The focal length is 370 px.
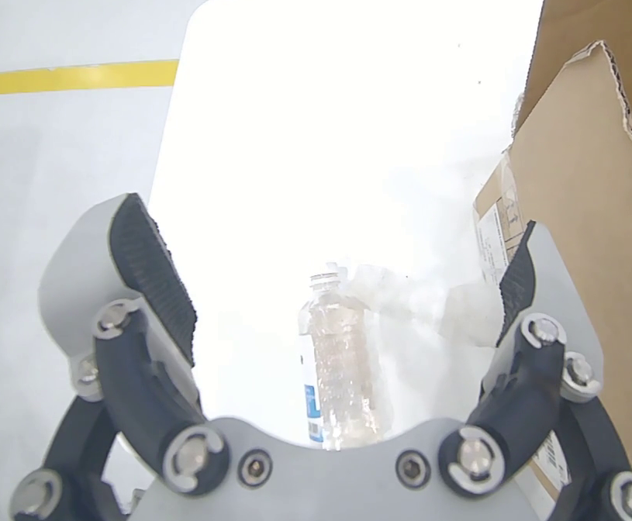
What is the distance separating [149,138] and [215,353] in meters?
1.012

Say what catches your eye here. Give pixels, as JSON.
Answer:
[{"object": "clear plastic bottle", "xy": [338, 368]}]

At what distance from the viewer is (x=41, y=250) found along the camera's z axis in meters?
1.244

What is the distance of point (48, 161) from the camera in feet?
4.184

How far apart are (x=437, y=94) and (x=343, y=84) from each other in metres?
0.113

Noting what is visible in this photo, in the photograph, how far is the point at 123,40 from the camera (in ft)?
4.133

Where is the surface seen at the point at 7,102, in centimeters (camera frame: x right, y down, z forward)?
(-118.3, -59.2, 135.0)

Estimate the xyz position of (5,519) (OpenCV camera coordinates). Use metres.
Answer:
(-0.947, 0.789, 1.185)

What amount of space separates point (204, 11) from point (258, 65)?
0.132 m

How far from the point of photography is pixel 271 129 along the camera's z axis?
439 millimetres

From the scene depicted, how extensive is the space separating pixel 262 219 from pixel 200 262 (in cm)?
8.9

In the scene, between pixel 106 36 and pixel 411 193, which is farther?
pixel 106 36

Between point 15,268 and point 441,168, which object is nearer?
point 441,168

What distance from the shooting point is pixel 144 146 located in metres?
1.194

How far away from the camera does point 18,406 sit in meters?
1.207

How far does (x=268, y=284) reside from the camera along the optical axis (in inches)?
16.63

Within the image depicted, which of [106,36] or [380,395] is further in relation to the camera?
[106,36]

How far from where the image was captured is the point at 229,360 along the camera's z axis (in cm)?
42.5
